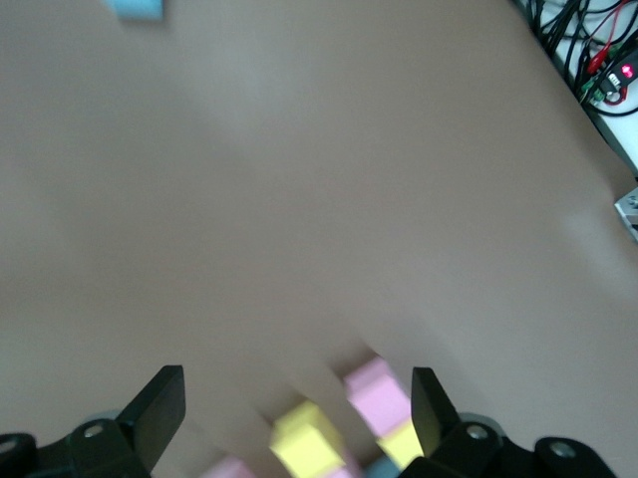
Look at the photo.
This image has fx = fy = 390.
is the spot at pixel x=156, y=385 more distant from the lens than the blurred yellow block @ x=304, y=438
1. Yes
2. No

2

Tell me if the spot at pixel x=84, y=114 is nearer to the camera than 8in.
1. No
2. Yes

1

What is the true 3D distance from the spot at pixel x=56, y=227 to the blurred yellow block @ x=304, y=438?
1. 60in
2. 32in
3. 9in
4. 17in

4

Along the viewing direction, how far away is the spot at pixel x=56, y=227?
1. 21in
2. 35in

1

